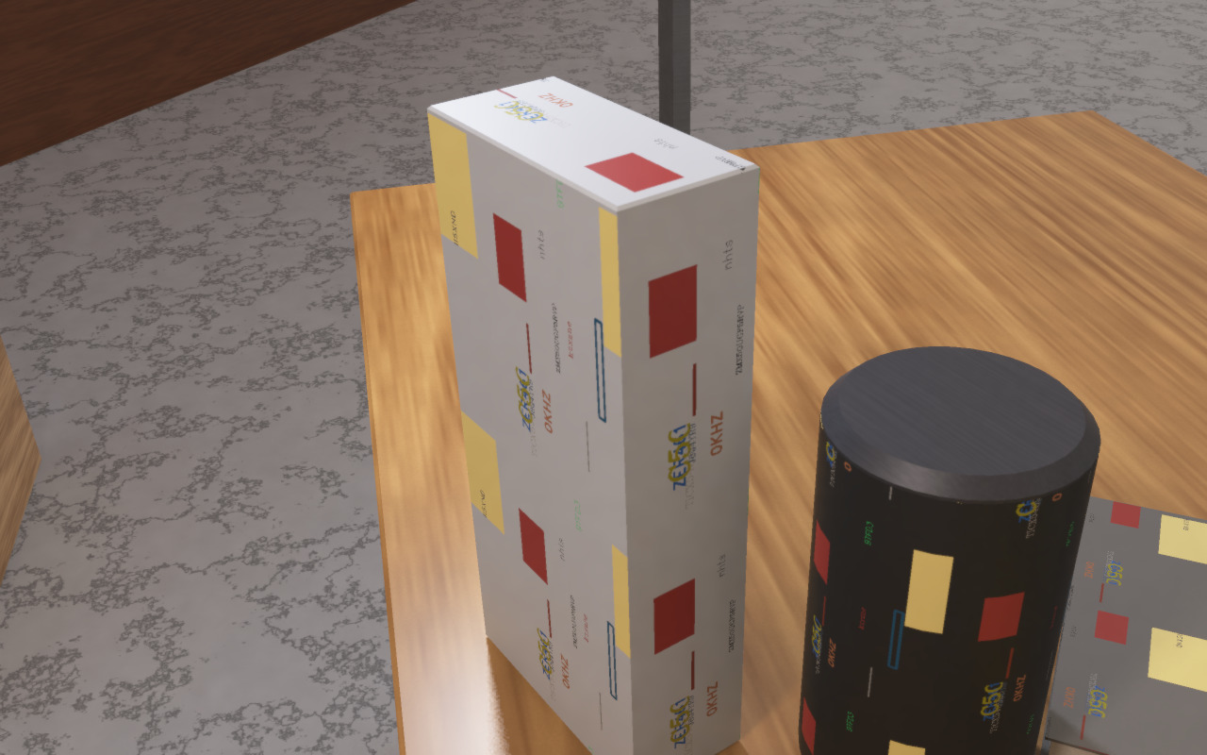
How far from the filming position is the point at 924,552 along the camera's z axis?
281mm

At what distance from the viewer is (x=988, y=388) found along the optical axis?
0.302 m

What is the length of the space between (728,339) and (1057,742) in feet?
0.514

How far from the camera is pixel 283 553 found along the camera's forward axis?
164.1 cm

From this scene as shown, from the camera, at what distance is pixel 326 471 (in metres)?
1.802

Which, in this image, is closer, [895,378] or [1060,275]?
[895,378]

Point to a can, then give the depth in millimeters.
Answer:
(941, 553), 279 millimeters

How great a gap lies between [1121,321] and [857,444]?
348mm

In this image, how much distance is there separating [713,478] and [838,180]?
46.7cm

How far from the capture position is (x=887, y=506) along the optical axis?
0.280 meters

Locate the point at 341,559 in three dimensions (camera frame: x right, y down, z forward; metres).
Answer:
(-0.349, 0.242, 1.627)

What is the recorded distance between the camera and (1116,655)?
14.48 inches

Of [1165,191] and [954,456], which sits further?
[1165,191]

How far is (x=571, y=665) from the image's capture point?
35.3cm

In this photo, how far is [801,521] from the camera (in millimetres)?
455

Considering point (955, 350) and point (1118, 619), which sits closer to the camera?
point (955, 350)

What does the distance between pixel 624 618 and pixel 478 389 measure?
78mm

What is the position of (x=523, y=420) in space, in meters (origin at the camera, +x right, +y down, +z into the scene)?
(-0.021, 0.011, 0.326)
